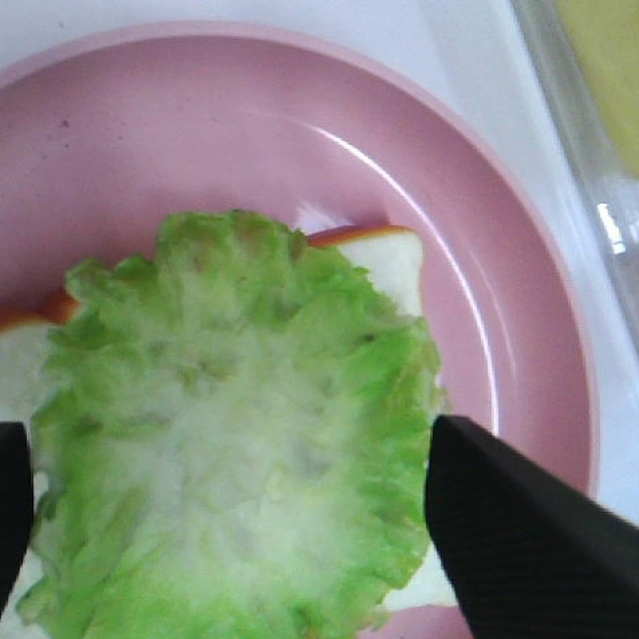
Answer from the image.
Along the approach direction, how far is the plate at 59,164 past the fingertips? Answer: Roughly 2.5 inches ahead of the tips.
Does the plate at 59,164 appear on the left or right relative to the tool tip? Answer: I'm going with left.
